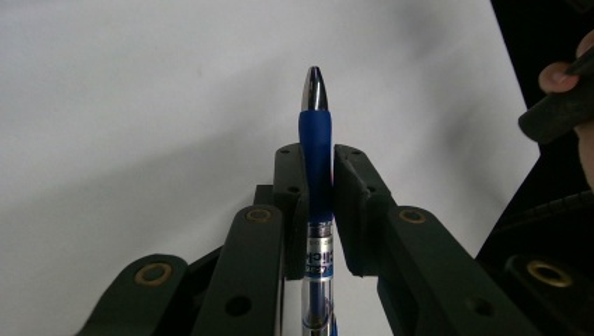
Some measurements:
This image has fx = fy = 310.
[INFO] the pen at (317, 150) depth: 10.1 cm
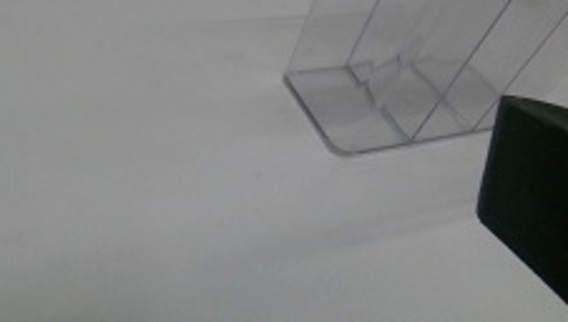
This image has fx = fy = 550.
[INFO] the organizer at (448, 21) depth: 24.3 cm
